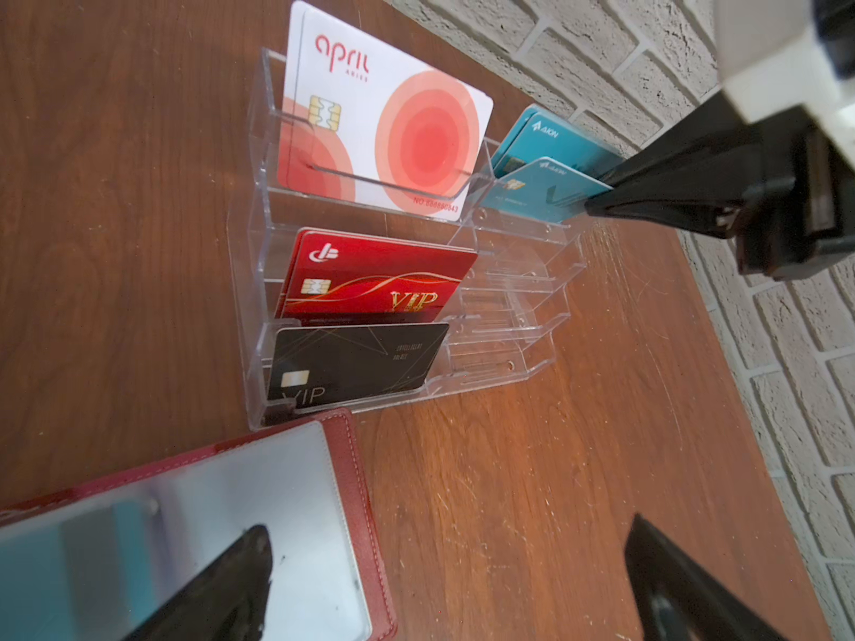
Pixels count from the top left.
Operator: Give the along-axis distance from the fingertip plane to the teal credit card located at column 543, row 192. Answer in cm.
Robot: 14.6 centimeters
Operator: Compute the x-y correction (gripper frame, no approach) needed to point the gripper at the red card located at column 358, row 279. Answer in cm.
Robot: left 3.8 centimeters; up 3.8 centimeters
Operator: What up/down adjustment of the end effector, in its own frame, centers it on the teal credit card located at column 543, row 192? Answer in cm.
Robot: up 6.4 centimeters
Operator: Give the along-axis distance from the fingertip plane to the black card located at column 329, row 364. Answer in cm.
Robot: 7.6 centimeters
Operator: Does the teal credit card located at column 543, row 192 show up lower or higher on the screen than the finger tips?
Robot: higher
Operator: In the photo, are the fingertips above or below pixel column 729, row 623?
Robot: above
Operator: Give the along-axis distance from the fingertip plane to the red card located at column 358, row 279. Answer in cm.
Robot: 8.8 centimeters
